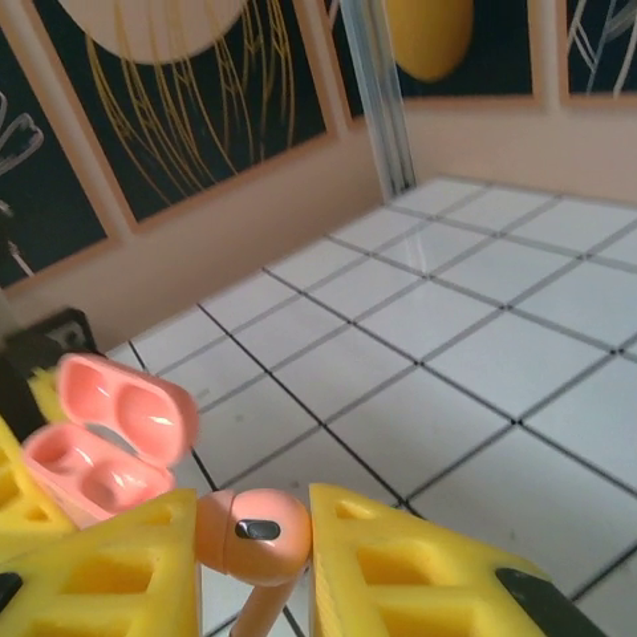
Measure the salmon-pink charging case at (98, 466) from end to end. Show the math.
Actual span ~ 4.5 cm
Opposite edges: (74, 521), (140, 372)
Apparent span = sqrt((140 - 74)**2 + (521 - 372)**2) = 163 px
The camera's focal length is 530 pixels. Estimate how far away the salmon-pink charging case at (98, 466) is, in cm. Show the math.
Distance = focal length * actual span / apparent span = 530 * 4.5 / 163 = 14.6 cm
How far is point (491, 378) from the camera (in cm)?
40.4
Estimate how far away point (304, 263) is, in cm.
68.0
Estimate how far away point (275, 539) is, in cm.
8.1
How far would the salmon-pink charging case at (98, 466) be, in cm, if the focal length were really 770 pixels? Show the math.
Distance = focal length * actual span / apparent span = 770 * 4.5 / 163 = 21.3 cm
